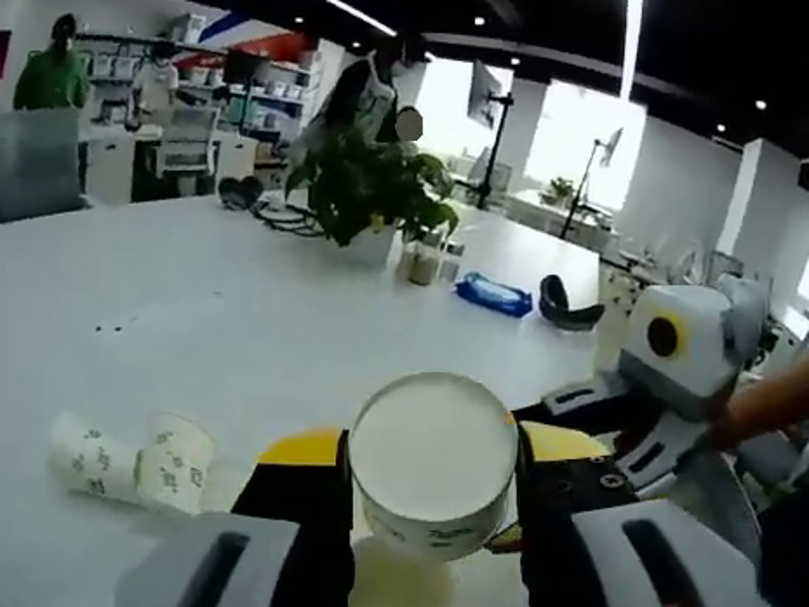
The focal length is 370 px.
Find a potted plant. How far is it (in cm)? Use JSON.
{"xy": [371, 188], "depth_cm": 73.3}
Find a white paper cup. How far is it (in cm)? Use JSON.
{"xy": [432, 439], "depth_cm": 9.9}
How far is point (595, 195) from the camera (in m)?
5.26
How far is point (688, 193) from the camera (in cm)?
448.8
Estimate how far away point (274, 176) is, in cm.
483.2
